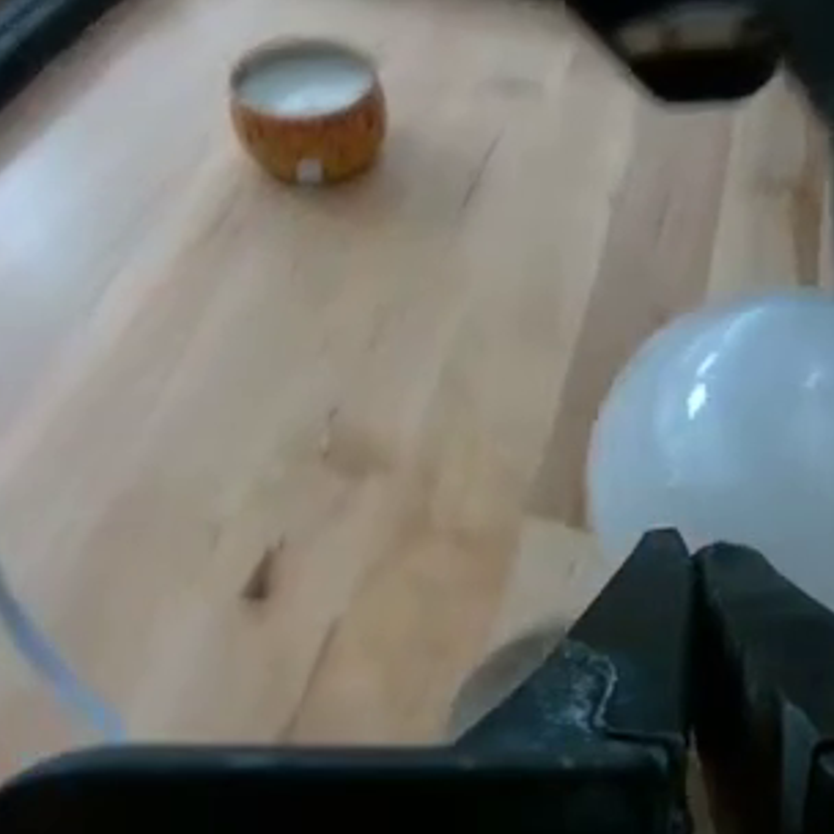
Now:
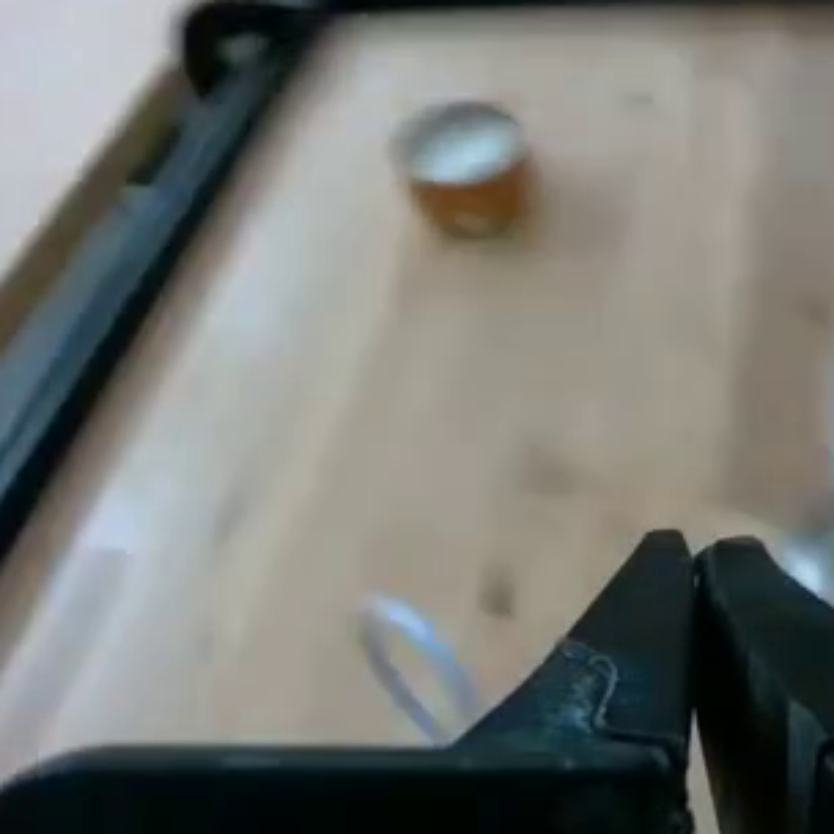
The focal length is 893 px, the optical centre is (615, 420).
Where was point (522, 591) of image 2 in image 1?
[291, 577]
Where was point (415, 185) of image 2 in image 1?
[245, 114]
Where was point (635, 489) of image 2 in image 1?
[442, 481]
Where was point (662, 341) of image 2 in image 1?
[499, 327]
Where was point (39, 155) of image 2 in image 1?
out of view
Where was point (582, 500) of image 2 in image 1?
[379, 486]
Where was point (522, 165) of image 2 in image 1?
[373, 115]
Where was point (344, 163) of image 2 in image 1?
[171, 85]
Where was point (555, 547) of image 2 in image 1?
[338, 534]
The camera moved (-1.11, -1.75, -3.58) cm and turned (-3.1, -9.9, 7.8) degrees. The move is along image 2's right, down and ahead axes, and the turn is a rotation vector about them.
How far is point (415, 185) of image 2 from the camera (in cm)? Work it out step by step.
In image 1: (245, 114)
Lens distortion: small
Without the rotation = (245, 114) rotated by (3.1, 9.9, -7.8) degrees = (371, 120)
Disparity in y = 120 - 185 = -65 px
Pixels from centre = 120 - 420 = -300 px
Depth = (focal length * move down - pixels from centre * move ahead) / disparity = (893 * (-1.75) - (-300) * (-3.58)) / (-65) = (-1562.75 - 1074) / (-65) = -2636.75 / (-65) = 40.6 cm
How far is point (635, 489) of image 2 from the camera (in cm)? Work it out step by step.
In image 1: (442, 481)
Lens distortion: small
Without the rotation = (442, 481) rotated by (3.1, 9.9, -7.8) degrees = (605, 444)
Disparity in y = 444 - 489 = -45 px
Pixels from centre = 444 - 420 = 24 px
Depth = (focal length * move down - pixels from centre * move ahead) / disparity = (893 * (-1.75) - 24 * (-3.58)) / (-45) = (-1562.75 - (-85.92)) / (-45) = -1476.83 / (-45) = 32.8 cm
